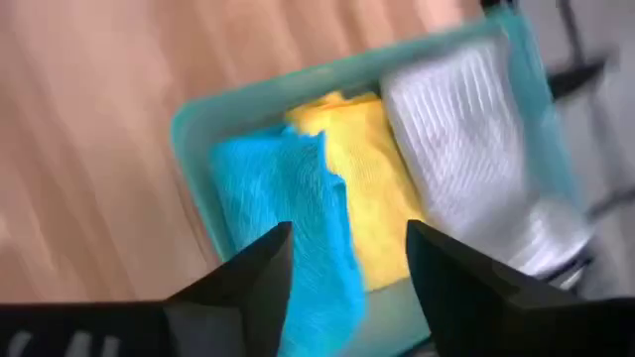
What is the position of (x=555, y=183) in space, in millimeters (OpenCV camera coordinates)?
(185, 3, 255)

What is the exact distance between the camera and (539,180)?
10.18 inches

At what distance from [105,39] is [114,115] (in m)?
0.052

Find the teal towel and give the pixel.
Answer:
[273, 199]

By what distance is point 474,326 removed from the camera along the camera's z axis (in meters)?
0.067

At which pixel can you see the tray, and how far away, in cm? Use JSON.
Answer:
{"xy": [190, 123], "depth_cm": 23.2}

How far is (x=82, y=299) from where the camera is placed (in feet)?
0.704

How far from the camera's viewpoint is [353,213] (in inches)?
9.45

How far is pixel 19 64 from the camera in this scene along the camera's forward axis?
0.204m

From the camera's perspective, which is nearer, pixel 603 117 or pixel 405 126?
pixel 405 126

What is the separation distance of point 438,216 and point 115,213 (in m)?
0.232

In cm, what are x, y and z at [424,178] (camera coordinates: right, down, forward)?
(7.6, -0.1, 24.2)

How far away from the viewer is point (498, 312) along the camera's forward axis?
5.9 cm

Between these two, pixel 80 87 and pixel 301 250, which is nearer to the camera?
pixel 301 250

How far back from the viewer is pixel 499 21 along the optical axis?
23.9 centimetres

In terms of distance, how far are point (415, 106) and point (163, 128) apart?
181 mm

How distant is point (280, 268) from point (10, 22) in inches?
10.00

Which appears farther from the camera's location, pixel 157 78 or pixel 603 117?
pixel 603 117

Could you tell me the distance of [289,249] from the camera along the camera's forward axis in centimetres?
9.1
